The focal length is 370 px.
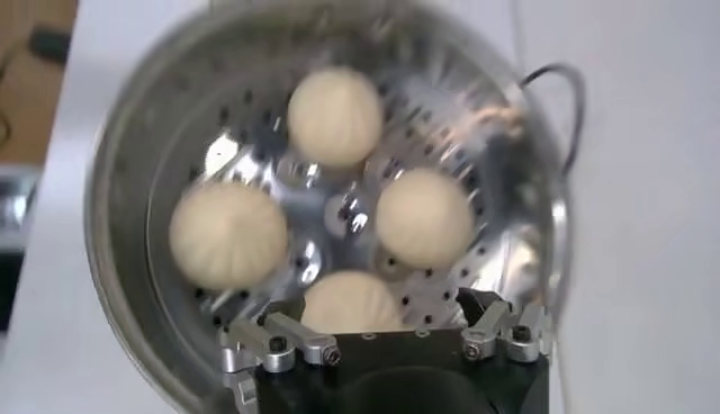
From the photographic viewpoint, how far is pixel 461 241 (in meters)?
0.25

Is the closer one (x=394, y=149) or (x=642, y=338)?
(x=394, y=149)

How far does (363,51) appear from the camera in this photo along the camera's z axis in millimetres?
296

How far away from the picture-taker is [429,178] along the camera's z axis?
0.26 metres

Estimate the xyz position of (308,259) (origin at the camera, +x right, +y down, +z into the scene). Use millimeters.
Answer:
(-41, 34, 279)

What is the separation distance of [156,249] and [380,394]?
0.19 m

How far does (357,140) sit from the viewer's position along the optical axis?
266 millimetres

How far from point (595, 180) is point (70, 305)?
676 millimetres

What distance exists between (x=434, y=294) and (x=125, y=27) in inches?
19.12

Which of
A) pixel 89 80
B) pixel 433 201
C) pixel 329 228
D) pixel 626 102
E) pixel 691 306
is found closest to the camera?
pixel 433 201

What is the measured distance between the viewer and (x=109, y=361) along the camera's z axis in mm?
368

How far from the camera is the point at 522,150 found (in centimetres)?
26.3

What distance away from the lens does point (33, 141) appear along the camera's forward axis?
1.08 meters

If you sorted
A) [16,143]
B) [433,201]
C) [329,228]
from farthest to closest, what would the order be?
[16,143], [329,228], [433,201]

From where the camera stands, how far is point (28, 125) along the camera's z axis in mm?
1093

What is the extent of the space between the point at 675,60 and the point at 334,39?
2.272 feet

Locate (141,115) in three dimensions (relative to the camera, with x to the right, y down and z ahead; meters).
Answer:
(-0.137, -0.061, 0.227)

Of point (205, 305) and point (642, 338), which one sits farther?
point (642, 338)

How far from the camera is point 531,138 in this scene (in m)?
0.25

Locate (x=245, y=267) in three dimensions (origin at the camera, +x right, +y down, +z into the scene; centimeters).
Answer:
(-7.6, 3.4, 23.9)

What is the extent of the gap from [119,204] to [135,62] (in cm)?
32.3

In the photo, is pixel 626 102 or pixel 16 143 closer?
pixel 626 102

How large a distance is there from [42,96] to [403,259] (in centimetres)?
138.4
